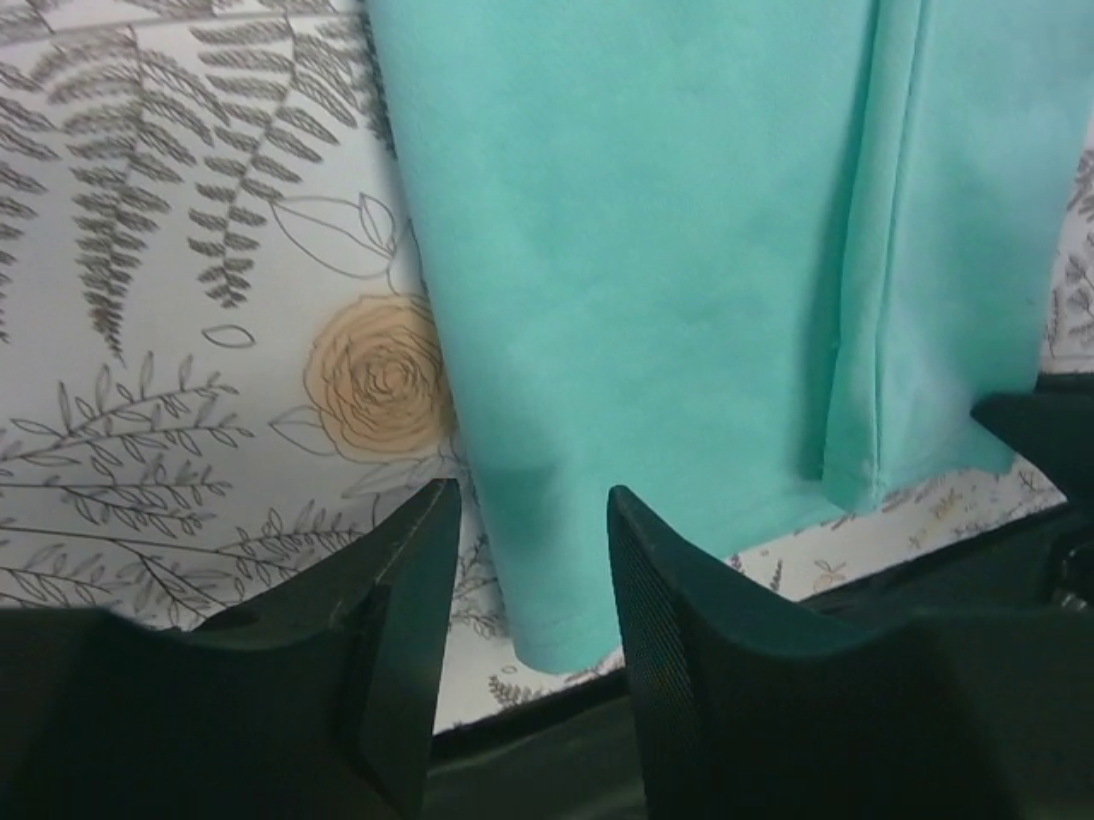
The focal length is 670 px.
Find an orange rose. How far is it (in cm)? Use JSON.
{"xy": [373, 376], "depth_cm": 15.0}
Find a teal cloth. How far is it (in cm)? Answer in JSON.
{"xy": [640, 183], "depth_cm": 15.7}
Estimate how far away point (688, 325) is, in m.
0.18
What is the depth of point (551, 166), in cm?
14.6
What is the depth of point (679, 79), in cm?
15.3
